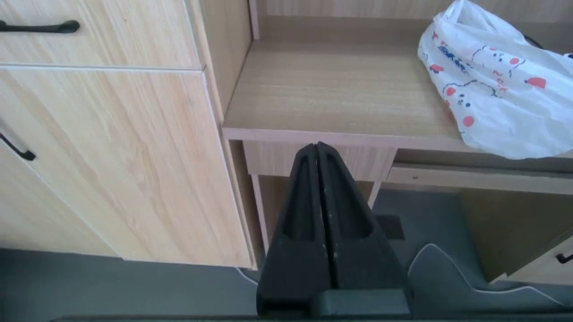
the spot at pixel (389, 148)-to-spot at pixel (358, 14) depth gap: 21.8 centimetres.
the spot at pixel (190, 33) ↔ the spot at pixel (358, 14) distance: 50.9 centimetres.
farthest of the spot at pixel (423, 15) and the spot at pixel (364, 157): The spot at pixel (423, 15).
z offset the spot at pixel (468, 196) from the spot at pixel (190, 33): 71.6 centimetres.
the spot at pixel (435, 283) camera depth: 95.3 centimetres.
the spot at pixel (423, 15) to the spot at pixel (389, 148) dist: 42.4 centimetres.
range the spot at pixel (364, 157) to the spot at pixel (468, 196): 76.3 centimetres.
